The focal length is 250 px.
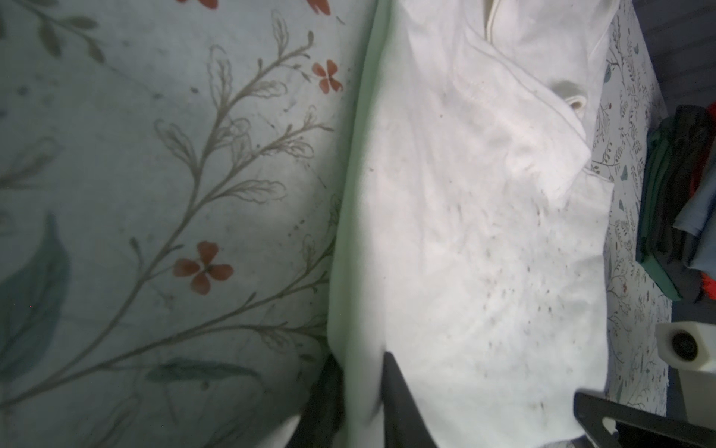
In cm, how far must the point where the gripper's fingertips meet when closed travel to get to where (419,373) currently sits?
2.8

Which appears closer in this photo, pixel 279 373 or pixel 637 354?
pixel 279 373

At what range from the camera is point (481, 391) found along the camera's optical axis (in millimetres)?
122

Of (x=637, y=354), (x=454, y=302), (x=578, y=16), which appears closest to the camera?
(x=454, y=302)

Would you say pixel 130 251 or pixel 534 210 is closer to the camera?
pixel 130 251

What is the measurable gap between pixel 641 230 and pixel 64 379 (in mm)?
542

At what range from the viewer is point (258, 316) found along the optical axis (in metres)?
0.083

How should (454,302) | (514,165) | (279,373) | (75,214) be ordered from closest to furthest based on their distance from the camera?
1. (75,214)
2. (279,373)
3. (454,302)
4. (514,165)

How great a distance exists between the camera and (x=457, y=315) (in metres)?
0.115

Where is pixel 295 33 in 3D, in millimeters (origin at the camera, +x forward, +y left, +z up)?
(88, 22, 63)

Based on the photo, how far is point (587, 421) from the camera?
6.42 inches

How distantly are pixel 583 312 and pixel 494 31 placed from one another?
0.599ft

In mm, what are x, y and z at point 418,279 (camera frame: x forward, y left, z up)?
(103, -25, -21)

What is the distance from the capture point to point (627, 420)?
160mm

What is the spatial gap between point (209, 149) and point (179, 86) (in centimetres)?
1.7

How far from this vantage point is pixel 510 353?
0.135 metres

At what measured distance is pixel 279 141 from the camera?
0.282 ft

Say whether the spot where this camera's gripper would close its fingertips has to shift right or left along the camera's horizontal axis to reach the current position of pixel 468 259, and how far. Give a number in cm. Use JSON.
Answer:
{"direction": "right", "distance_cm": 5.2}

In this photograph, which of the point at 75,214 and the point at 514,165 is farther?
the point at 514,165

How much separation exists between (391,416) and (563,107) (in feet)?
0.581

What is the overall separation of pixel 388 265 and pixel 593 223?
0.634ft

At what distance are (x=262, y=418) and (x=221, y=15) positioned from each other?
0.121 meters

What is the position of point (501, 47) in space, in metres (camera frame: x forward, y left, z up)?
(0.135, -0.077, 0.089)

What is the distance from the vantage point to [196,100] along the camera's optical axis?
0.241 ft

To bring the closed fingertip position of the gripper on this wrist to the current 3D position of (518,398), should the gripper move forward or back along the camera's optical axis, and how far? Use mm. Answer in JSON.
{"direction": "forward", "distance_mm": 41}

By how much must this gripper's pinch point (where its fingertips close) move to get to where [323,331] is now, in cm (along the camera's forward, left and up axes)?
(0.2, 1.2, 1.3)

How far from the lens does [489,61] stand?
12.2 centimetres
